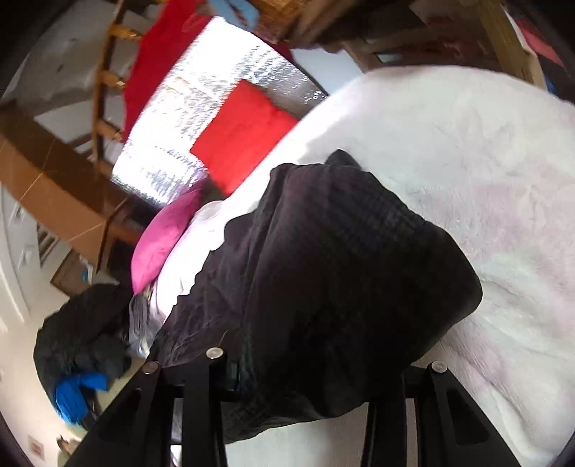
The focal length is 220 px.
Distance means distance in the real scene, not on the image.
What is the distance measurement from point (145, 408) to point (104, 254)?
1.35 m

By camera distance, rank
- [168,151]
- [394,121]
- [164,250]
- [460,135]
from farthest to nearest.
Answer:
[168,151] > [164,250] > [394,121] > [460,135]

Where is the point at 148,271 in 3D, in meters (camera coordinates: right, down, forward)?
(-0.549, 0.072, 0.724)

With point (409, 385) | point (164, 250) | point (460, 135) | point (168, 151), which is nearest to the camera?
point (409, 385)

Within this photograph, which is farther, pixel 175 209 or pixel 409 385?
pixel 175 209

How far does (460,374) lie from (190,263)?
72.9cm

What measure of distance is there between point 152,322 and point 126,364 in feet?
0.75

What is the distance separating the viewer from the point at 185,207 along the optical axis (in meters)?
0.78

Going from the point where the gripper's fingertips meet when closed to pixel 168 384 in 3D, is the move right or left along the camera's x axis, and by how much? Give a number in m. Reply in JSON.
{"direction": "left", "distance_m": 0.048}

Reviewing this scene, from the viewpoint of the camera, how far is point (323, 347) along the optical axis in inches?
3.28

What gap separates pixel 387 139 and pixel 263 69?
2.729ft

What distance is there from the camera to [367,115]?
11.91 inches

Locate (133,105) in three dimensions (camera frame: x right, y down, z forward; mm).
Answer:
(-765, -712, 678)

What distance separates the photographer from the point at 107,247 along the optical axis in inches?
35.71

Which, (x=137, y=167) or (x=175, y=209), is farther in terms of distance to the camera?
(x=137, y=167)

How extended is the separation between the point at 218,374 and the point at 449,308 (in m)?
0.10

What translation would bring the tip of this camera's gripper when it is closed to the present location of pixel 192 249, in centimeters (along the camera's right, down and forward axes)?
(-32.3, -4.7, 54.0)

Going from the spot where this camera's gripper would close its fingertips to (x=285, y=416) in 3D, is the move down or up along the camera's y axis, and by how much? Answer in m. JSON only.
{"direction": "down", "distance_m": 0.034}

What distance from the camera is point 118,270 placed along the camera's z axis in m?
0.92

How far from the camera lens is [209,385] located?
64mm

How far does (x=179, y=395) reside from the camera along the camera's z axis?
0.217 feet

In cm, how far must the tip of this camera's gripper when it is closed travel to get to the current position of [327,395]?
5.9

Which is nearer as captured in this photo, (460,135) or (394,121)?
(460,135)

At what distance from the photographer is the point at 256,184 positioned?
0.54 meters

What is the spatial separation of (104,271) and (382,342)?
1504 millimetres

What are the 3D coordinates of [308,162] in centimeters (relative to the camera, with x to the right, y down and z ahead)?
(3.0, -15.7, 36.3)

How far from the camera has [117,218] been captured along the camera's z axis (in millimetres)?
885
